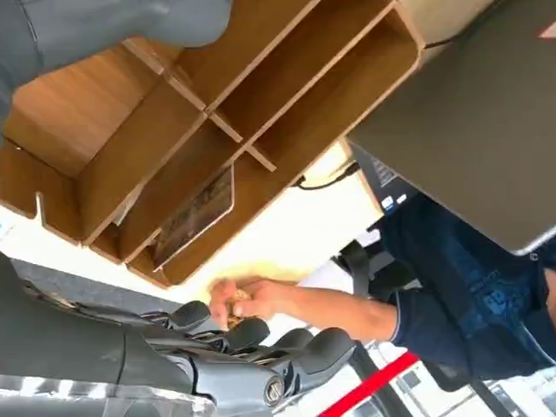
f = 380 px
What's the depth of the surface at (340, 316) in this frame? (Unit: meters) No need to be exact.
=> Its depth is about 0.57 m.
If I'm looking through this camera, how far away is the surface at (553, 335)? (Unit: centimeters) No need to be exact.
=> Depth: 58 cm.
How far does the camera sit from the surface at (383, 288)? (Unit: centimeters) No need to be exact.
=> It's 103 cm away.
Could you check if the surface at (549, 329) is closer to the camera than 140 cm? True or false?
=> True
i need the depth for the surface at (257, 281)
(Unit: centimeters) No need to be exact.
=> 54 cm or so.
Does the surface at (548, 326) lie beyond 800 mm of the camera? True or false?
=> False
